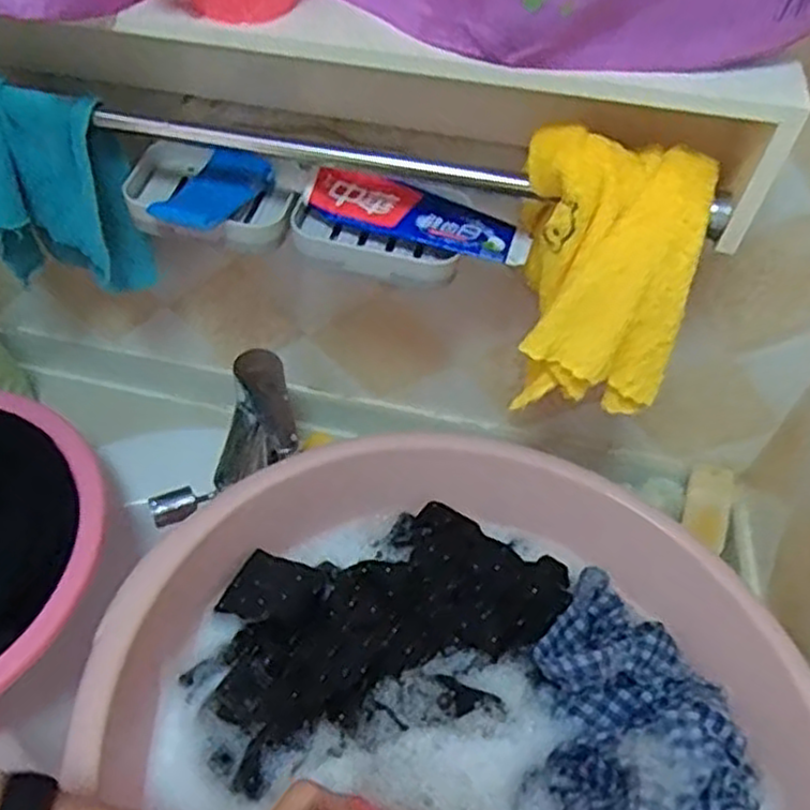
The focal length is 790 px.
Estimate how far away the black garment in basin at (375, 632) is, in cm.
57.5
